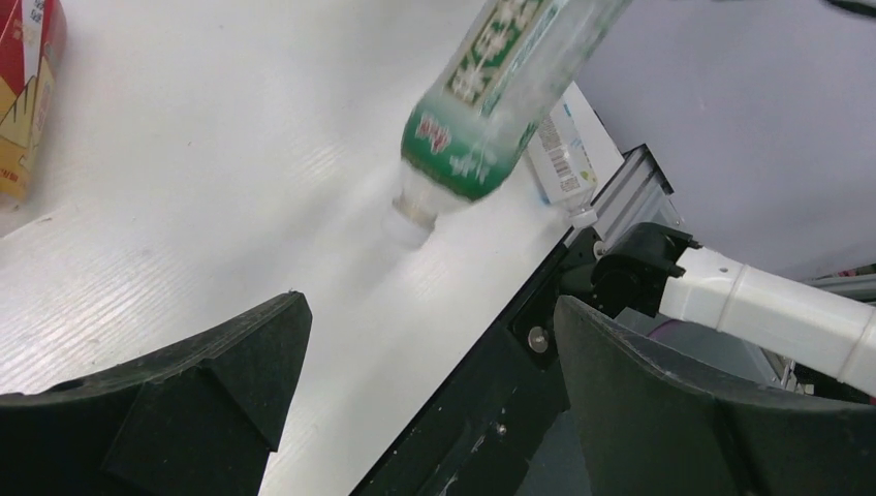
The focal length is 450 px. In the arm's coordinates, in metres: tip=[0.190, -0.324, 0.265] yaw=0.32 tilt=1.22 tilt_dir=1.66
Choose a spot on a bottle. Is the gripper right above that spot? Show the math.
Bottle: pixel (530, 41)
Going straight down, the gripper lands at: (274, 345)
Gap right in the image ≈ 0.054 m
Gap up in the image ≈ 0.130 m
Image right, in the arm's axes = (cos(yaw), sin(yaw)) = (cos(0.32), sin(0.32)) = (0.949, 0.315)
Image up, in the arm's axes = (-sin(yaw), cos(yaw)) = (-0.315, 0.949)
Move = gap right * image right + gap up * image up = 0.054 * (0.949, 0.315) + 0.130 * (-0.315, 0.949) = (0.010, 0.140) m
New position = tip + move = (0.190, -0.324) + (0.010, 0.140) = (0.200, -0.184) m
Length of the move = sqrt(0.010^2 + 0.140^2) = 0.140 m
Lined up (within 0.02 m)? 0.140 >= 0.02, so no
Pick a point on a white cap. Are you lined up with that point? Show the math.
White cap: pixel (406, 231)
Going straight down, the gripper lands at: (274, 345)
Gap right in the image ≈ 0.036 m
Gap up in the image ≈ 0.058 m
Image right, in the arm's axes = (cos(yaw), sin(yaw)) = (cos(0.32), sin(0.32)) = (0.949, 0.315)
Image up, in the arm's axes = (-sin(yaw), cos(yaw)) = (-0.315, 0.949)
Move = gap right * image right + gap up * image up = 0.036 * (0.949, 0.315) + 0.058 * (-0.315, 0.949) = (0.016, 0.066) m
New position = tip + move = (0.190, -0.324) + (0.016, 0.066) = (0.206, -0.258) m
Length of the move = sqrt(0.016^2 + 0.066^2) = 0.068 m
Lined up (within 0.02 m)? 0.068 >= 0.02, so no
